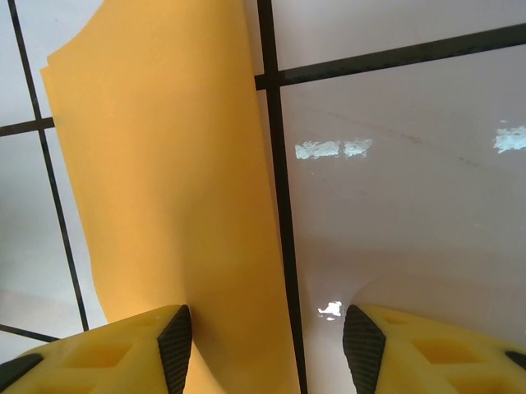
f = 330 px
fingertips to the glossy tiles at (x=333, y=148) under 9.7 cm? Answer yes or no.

yes

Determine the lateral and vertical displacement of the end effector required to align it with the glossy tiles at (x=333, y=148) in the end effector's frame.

right: 1.6 cm and up: 4.7 cm

